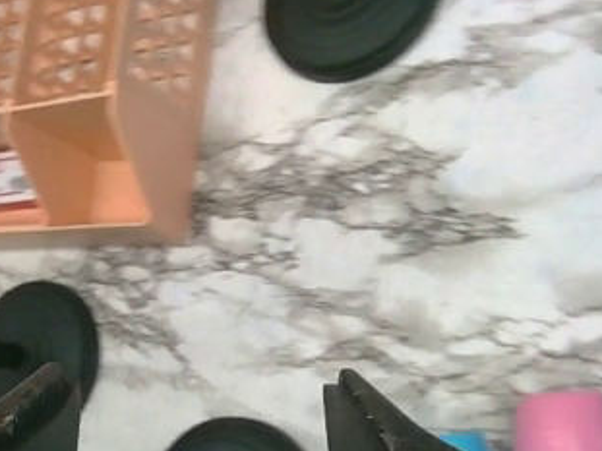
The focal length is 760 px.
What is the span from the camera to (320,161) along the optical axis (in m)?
0.452

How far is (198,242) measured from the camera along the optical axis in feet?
1.549

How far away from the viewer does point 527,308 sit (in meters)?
0.378

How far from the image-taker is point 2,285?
53.5 cm

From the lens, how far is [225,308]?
17.72 inches

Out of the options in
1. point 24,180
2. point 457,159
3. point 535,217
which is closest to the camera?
point 535,217

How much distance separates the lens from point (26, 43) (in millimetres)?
565

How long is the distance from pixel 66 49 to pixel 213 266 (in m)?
0.230

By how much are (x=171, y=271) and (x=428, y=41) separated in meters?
0.204

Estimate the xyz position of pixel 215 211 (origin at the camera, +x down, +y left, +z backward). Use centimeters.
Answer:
(-0.8, 5.4, -47.3)

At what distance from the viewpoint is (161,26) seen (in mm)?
497

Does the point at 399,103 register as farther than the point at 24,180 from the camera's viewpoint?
No

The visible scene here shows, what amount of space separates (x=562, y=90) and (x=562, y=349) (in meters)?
0.133

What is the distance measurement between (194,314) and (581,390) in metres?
0.227

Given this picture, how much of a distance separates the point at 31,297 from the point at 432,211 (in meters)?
0.271

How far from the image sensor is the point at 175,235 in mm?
466

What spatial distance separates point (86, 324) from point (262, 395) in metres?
0.135

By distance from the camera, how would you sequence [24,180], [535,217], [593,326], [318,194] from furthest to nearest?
[24,180] → [318,194] → [535,217] → [593,326]

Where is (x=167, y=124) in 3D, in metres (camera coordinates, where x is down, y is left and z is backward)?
(-0.060, 0.081, -0.460)

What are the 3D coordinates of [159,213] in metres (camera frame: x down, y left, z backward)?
(-0.007, 0.085, -0.449)

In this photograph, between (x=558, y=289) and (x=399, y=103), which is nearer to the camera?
(x=558, y=289)

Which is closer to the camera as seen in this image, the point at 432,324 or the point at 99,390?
the point at 432,324

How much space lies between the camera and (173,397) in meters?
0.447
